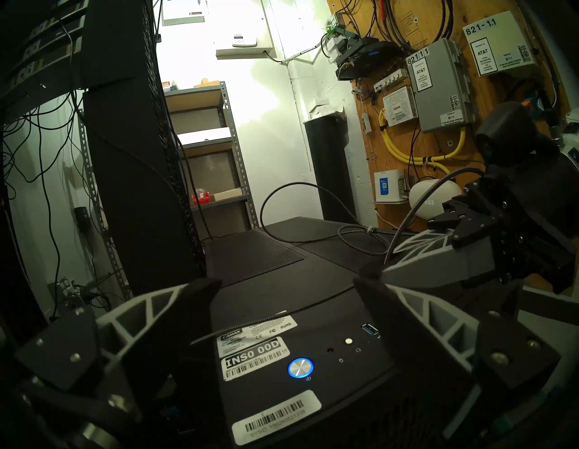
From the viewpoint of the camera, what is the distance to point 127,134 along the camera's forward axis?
0.372 m

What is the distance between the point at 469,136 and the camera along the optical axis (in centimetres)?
84.4

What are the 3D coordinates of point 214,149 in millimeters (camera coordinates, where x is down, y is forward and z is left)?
(-513, 1506, 519)

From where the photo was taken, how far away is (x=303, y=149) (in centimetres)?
188.7

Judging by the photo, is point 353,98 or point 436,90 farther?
point 353,98

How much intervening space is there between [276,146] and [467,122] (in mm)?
1342

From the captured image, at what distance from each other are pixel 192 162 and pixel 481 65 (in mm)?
1717

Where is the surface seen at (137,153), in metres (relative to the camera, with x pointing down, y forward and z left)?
(-0.132, 0.382, 0.285)

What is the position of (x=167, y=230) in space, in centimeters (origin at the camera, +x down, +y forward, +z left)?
(1.6, 41.5, 23.7)

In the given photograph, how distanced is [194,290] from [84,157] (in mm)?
1553

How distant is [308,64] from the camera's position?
5.839 ft

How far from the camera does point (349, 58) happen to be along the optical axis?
42.98 inches

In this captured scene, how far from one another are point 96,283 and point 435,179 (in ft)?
7.060

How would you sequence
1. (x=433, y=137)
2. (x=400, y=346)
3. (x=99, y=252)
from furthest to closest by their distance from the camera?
(x=99, y=252) > (x=433, y=137) > (x=400, y=346)

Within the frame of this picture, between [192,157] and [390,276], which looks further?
[192,157]

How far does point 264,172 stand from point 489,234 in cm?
173.0

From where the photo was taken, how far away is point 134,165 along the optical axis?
382 millimetres

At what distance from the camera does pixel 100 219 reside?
1.123 meters

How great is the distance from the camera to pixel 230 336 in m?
0.190

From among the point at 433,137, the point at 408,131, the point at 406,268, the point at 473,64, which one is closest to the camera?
the point at 406,268

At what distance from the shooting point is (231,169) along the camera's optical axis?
1.683 m

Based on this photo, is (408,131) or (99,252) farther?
(99,252)

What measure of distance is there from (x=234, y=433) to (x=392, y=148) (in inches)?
58.15
